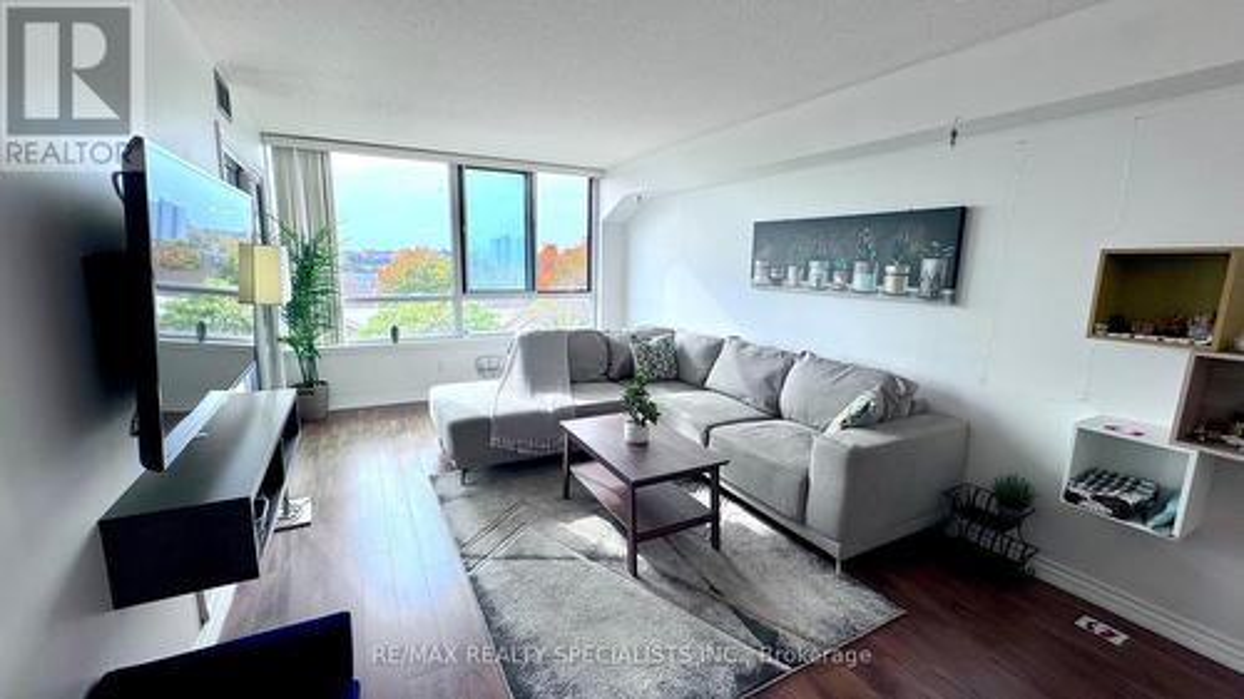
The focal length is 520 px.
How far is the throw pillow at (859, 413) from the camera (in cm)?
261.1
